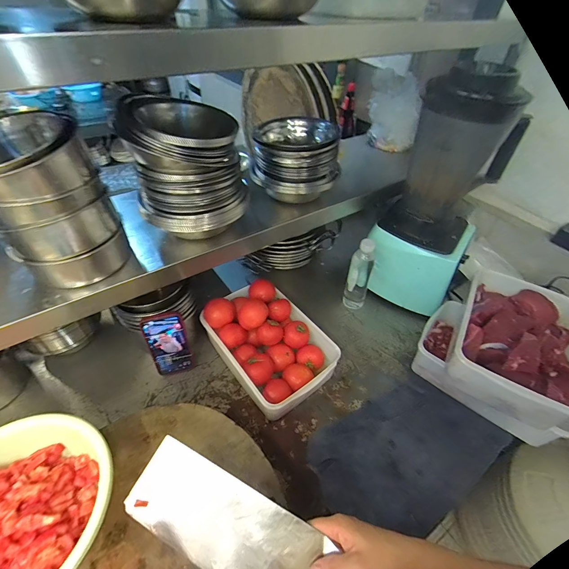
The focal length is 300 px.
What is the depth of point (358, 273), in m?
0.764
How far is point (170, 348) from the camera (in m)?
0.635
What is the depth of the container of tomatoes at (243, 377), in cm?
67.2
